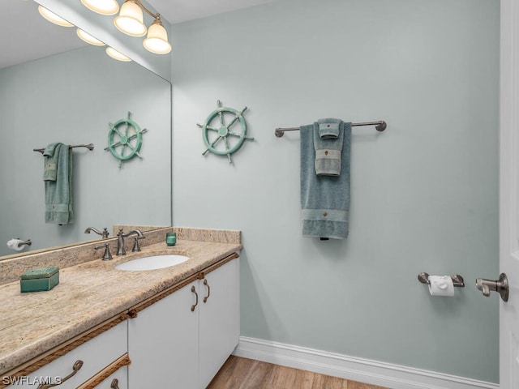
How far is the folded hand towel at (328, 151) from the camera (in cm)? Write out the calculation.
Opposite edges: (328, 118), (328, 176)
Actual size ≈ 34.6 cm
Apparent size = 176 - 118 = 58 px
Focal length ≈ 260 px
Depth = focal length × actual size / apparent size = 260 × 34.6 / 58 = 155.1 cm
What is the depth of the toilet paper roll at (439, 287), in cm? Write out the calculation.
Opposite edges: (428, 286), (454, 286)
Actual size ≈ 13.8 cm
Apparent size = 454 - 428 = 26 px
Depth = focal length × actual size / apparent size = 260 × 13.8 / 26 = 138.0 cm
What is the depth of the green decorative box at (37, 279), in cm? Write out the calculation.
Opposite edges: (19, 281), (59, 277)
Actual size ≈ 14.8 cm
Apparent size = √((59 - 19)² + (281 - 277)²) = 40 px
Depth = focal length × actual size / apparent size = 260 × 14.8 / 40 = 96.2 cm
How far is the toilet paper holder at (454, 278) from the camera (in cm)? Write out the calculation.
Opposite edges: (417, 277), (464, 281)
Actual size ≈ 26.2 cm
Apparent size = √((464 - 417)² + (281 - 277)²) = 47 px
Depth = focal length × actual size / apparent size = 260 × 26.2 / 47 = 144.9 cm
